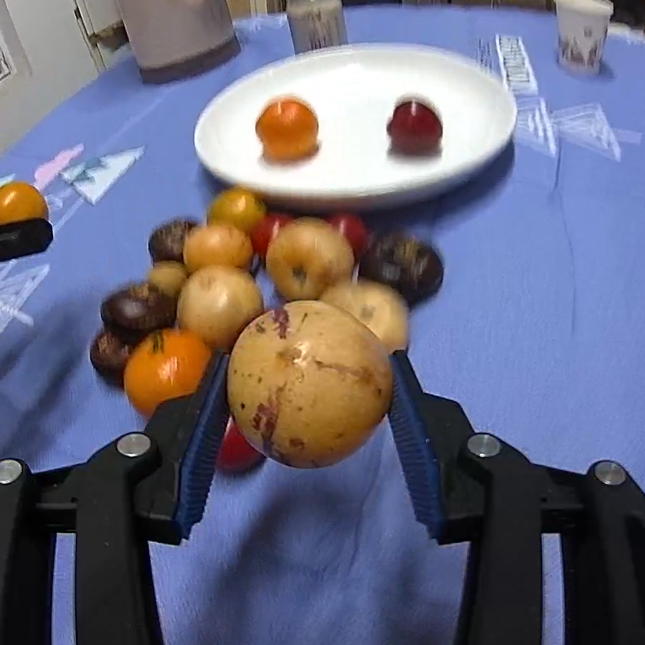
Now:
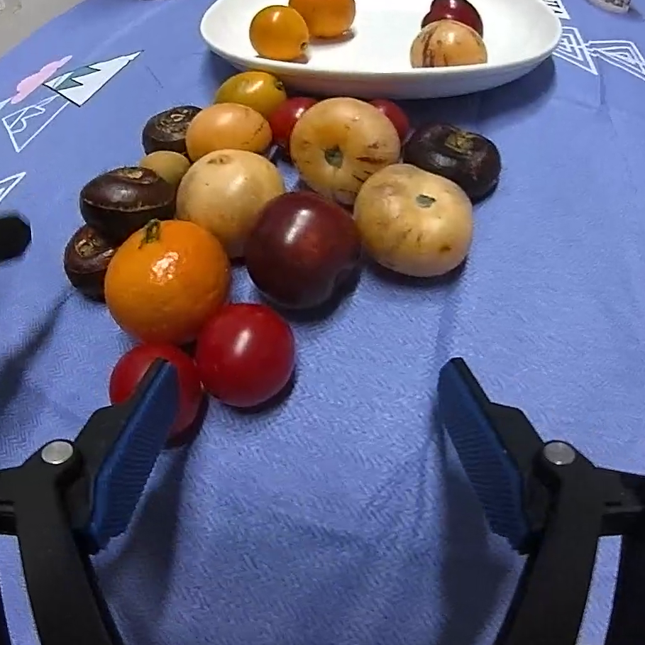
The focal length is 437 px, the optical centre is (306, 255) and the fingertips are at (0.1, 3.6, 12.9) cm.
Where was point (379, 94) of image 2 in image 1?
[343, 209]
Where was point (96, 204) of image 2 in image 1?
[114, 320]
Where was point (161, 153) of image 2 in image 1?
[164, 264]
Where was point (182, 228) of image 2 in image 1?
[180, 340]
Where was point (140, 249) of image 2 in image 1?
[149, 356]
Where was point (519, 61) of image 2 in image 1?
[474, 159]
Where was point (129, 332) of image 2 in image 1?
[143, 416]
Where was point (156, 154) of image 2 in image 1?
[160, 265]
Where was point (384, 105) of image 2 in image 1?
[345, 221]
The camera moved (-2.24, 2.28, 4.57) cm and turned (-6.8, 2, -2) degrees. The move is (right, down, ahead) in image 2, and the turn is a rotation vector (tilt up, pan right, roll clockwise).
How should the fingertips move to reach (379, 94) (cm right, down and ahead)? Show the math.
In image 1: (343, 209)
Lens distortion: too large to triangulate
Estimated depth ≈ 20.9 cm
Right of the camera ≈ 3.7 cm
Down from the camera ≈ -8.1 cm
Offset = (right, down, depth) − fingertips = (3.7, -8.1, 20.9) − (0.1, 3.6, 12.9) = (3.6, -11.7, 8.0) cm
Is that point where the fingertips would close? no
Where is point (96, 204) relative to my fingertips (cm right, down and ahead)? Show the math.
In image 1: (114, 320)
Lens distortion: too large to triangulate
Estimated depth ≈ 15.8 cm
Right of the camera ≈ -8.4 cm
Down from the camera ≈ -2.0 cm
Offset = (right, down, depth) − fingertips = (-8.4, -2.0, 15.8) − (0.1, 3.6, 12.9) = (-8.5, -5.6, 2.9) cm
Is that point where the fingertips would close? no
